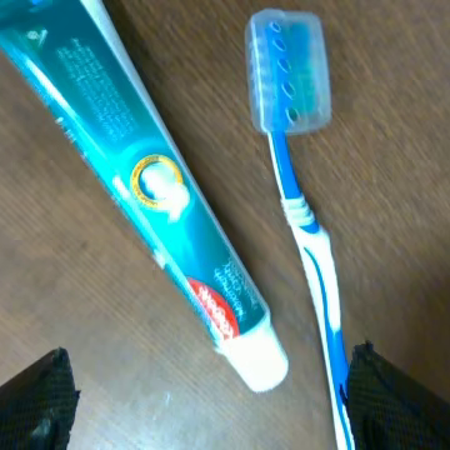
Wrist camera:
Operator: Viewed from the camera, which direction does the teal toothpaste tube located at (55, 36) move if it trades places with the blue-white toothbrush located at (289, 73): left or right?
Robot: right
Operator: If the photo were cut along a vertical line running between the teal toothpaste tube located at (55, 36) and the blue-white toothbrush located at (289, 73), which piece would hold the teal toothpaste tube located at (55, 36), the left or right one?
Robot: left
